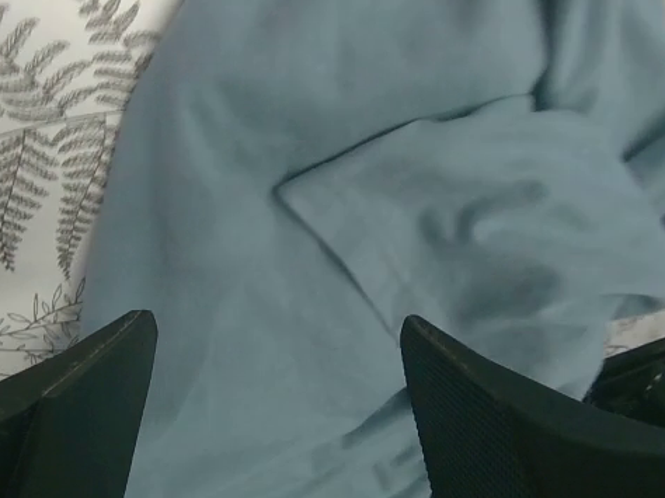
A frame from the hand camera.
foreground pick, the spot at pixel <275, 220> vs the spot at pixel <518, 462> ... The spot at pixel <518, 462>.
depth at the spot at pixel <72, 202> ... 171 mm.
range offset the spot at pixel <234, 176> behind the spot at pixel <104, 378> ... 92 mm.
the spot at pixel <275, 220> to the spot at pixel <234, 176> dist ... 29 mm.
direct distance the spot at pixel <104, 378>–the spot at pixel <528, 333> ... 193 mm.
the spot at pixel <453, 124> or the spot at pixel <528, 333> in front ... The spot at pixel <453, 124>.
